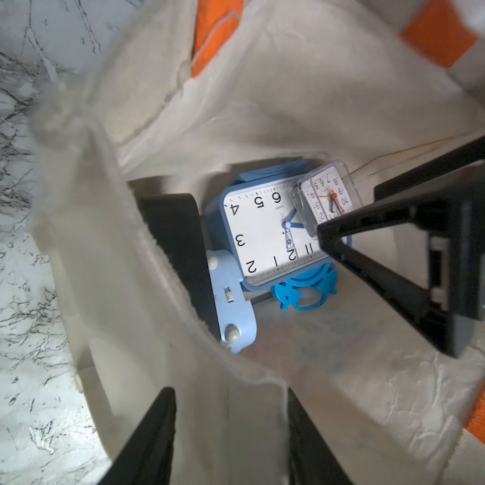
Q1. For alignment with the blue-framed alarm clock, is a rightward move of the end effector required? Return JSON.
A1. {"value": true}

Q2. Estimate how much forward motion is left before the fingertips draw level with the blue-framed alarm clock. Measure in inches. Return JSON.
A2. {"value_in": 7.2}

